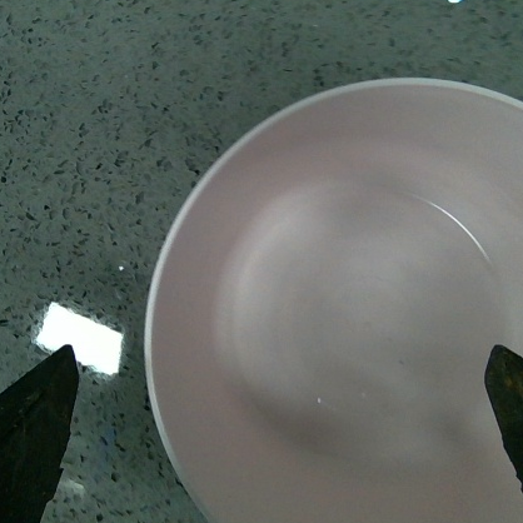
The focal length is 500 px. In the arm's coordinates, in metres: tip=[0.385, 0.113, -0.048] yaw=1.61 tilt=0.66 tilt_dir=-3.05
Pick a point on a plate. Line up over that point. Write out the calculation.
Plate: at (397, 228)
Where the gripper would land: (262, 345)
Gap right in the picture ≈ 0.040 m
Gap up in the picture ≈ 0.036 m
Picture right, in the arm's axes = (cos(yaw), sin(yaw)) = (cos(1.61), sin(1.61)) = (-0.039, 0.999)
Picture up, in the arm's axes = (-sin(yaw), cos(yaw)) = (-0.999, -0.039)
Move = gap right × picture right + gap up × picture up = 0.040 × (-0.039, 0.999) + 0.036 × (-0.999, -0.039) = (-0.038, 0.039) m
Goal = tip + move = (0.385, 0.113) + (-0.038, 0.039) = (0.347, 0.152) m
Length of the move = √((-0.038)² + 0.039²) = 0.054 m
Lined up before moving (within 0.02 m)? 0.054 ≥ 0.02, so no
